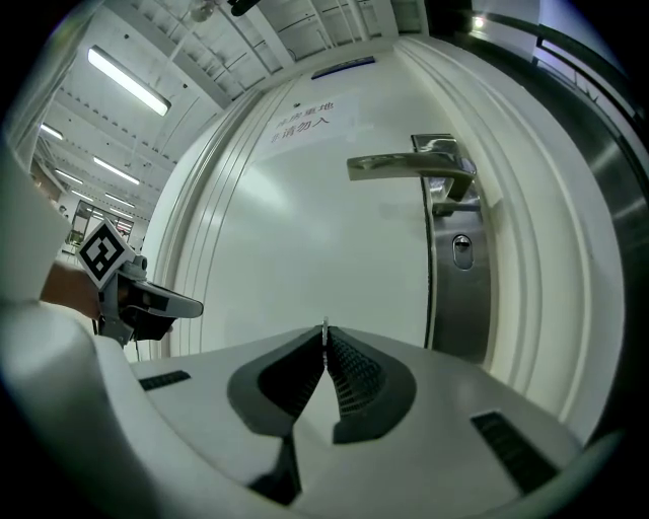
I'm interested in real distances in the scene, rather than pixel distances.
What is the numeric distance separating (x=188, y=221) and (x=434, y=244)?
27.09 inches

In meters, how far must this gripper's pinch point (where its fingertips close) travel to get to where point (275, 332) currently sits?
0.13

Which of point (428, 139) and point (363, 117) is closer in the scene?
point (428, 139)

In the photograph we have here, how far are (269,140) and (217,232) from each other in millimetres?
284

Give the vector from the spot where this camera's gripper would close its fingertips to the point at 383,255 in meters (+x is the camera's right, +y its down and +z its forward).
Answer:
(0.073, -0.052, 0.065)

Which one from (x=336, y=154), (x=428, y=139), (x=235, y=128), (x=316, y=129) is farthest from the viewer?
(x=235, y=128)

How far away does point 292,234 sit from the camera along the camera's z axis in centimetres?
23.3

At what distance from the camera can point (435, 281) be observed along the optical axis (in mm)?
138

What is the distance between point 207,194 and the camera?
1.387 ft

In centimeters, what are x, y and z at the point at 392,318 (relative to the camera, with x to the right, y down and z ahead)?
(7.1, 6.8, 14.9)

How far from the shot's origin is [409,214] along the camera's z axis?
0.17 metres

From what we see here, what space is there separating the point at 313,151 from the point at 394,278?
276 millimetres

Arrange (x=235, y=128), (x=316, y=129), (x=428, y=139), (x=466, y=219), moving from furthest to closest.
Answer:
(x=235, y=128) > (x=316, y=129) > (x=428, y=139) > (x=466, y=219)

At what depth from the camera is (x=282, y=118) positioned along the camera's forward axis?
0.37 meters

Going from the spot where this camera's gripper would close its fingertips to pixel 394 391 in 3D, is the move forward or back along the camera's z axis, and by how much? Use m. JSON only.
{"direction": "back", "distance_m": 0.065}

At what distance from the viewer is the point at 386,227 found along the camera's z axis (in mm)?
178

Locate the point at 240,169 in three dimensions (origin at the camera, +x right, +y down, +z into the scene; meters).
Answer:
(-0.237, -0.237, 0.359)

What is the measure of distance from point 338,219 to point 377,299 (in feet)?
0.38

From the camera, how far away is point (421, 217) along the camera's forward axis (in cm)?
16.4

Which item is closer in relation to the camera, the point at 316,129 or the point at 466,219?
the point at 466,219

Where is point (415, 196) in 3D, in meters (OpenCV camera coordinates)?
(0.113, -0.075, 0.173)

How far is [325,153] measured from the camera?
256mm

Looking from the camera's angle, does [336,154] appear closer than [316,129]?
Yes

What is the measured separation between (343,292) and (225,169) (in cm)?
53.1

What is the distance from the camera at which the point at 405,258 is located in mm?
161

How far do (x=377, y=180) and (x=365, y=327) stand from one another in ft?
0.64

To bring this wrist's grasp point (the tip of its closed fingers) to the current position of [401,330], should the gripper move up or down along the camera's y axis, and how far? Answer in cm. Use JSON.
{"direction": "down", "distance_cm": 2.7}
